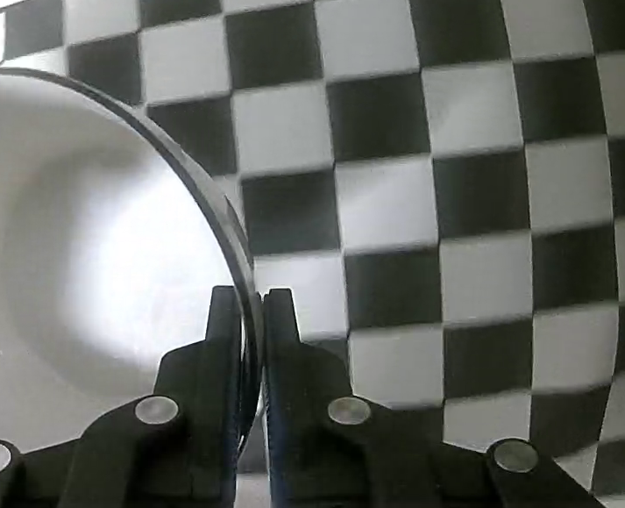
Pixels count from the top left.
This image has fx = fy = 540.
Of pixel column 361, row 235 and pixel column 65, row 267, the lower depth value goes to pixel column 65, row 267.
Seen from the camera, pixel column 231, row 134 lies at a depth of 22.1 cm.
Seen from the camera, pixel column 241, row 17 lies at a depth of 21.1 cm.
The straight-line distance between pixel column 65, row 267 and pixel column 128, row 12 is 13.5 cm.
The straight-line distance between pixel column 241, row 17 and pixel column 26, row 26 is 11.1 cm.
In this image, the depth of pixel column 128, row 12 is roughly 21.5 cm.
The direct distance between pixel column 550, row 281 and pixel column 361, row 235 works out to 8.7 cm.
